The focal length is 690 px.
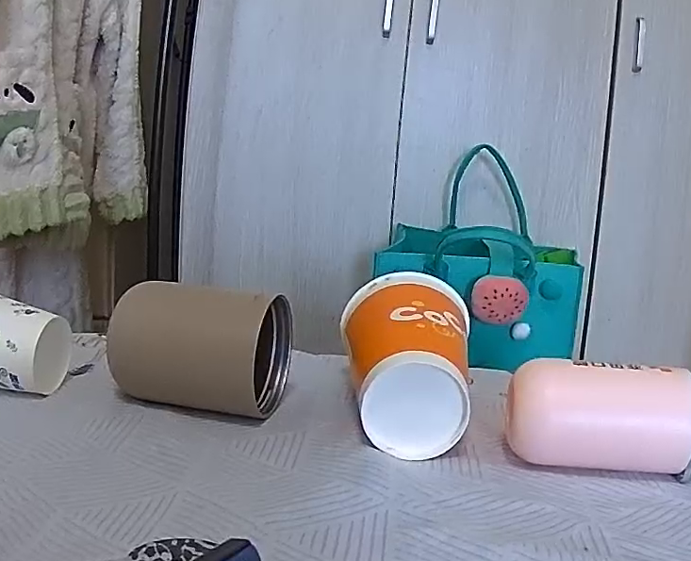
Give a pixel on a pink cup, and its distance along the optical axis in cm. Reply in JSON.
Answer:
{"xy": [607, 415], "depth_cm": 34.5}

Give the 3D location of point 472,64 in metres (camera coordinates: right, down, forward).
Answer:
(0.199, -0.364, 1.119)

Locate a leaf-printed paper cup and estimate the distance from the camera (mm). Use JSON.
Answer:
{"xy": [1, 339], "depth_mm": 416}

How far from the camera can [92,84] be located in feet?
3.486

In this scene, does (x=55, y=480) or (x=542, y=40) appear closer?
(x=55, y=480)

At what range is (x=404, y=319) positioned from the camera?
15.99 inches

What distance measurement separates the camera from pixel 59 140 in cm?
88.1

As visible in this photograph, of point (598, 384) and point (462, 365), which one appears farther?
point (462, 365)

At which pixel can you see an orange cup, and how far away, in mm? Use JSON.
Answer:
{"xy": [409, 363], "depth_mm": 358}

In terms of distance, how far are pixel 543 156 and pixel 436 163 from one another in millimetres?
181

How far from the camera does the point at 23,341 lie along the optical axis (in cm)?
41.6

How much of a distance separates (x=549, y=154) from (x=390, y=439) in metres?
0.887

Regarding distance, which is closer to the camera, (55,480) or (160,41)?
(55,480)

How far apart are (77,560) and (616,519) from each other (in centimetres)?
24.4

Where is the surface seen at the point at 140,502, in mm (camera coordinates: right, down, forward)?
(-97, 97, 303)

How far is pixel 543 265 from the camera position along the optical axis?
3.087 feet

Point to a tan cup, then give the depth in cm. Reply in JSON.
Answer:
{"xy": [194, 349], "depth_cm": 39.9}

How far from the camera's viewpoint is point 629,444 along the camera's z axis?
1.128ft

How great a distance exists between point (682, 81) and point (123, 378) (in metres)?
1.098

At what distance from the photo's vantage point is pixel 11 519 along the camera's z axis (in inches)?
10.85

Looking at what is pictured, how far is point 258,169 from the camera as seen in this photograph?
1.145 metres
